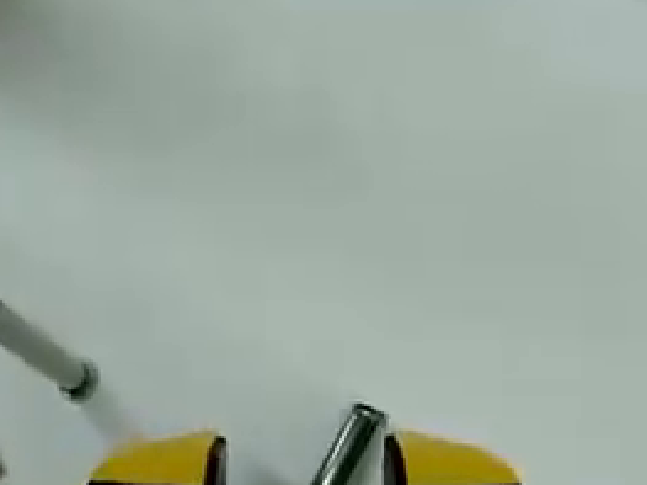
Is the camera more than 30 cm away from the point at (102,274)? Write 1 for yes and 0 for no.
0
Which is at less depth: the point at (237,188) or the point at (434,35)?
The closer one is the point at (237,188).
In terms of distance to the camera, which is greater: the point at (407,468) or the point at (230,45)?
My answer is the point at (230,45).
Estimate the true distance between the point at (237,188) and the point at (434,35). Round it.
They're about 14 cm apart.
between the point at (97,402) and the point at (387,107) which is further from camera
The point at (387,107).
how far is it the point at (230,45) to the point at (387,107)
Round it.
Looks like 11 cm.
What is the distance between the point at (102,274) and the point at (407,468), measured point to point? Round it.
They're about 16 cm apart.
